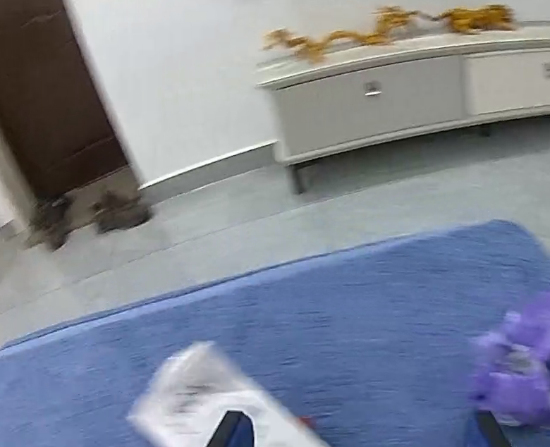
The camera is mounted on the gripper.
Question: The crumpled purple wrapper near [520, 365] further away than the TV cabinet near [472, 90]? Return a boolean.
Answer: False

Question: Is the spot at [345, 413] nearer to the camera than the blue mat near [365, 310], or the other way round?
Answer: The spot at [345, 413].

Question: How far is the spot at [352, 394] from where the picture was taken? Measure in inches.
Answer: 10.4 in.

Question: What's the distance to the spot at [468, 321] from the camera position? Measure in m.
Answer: 0.279 m.

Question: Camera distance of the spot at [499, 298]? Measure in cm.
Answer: 28.7 cm.

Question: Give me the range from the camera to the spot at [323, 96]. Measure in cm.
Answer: 130.7 cm.

